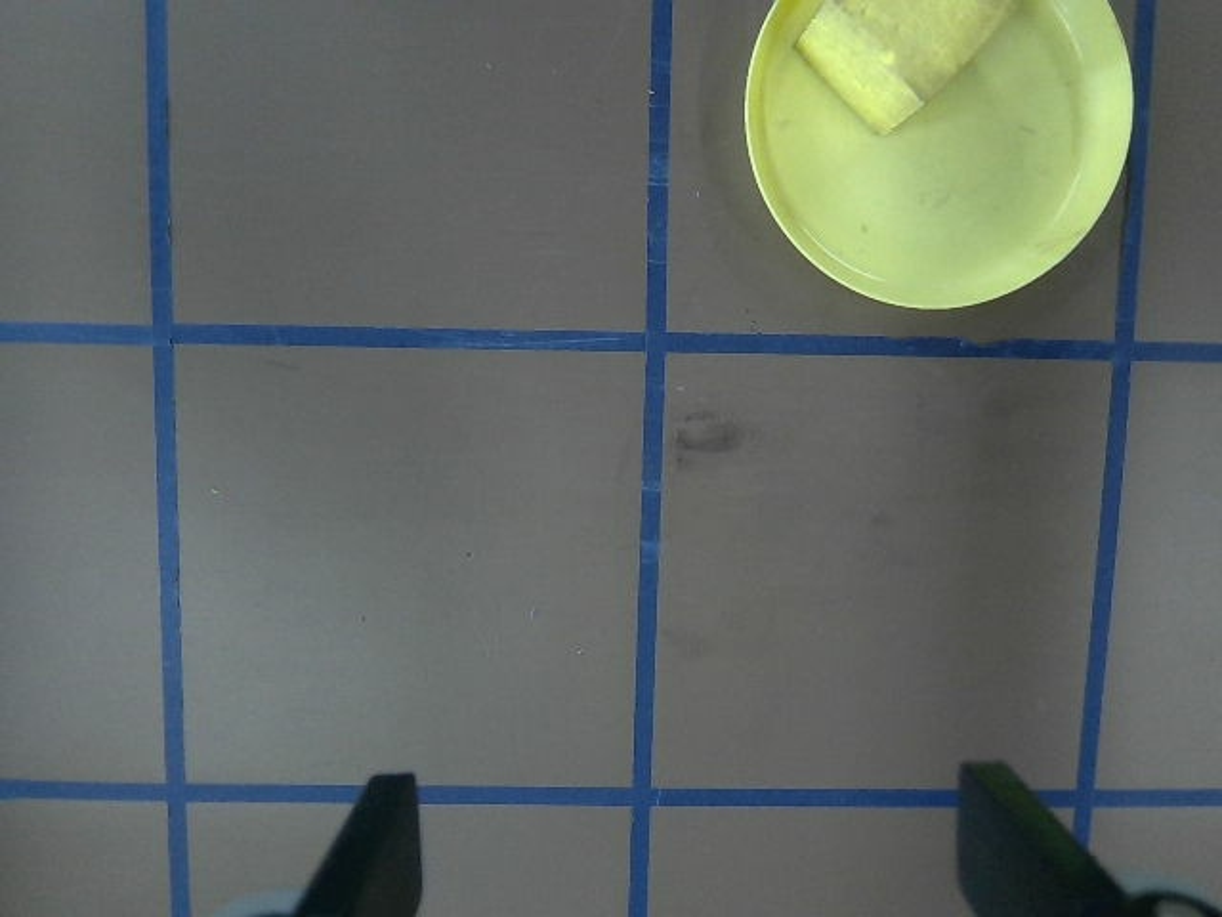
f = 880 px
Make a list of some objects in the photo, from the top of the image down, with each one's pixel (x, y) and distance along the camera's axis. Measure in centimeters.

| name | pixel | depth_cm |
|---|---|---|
| yellow sponge | [884, 60] | 42.1 |
| yellow plate | [988, 188] | 42.8 |

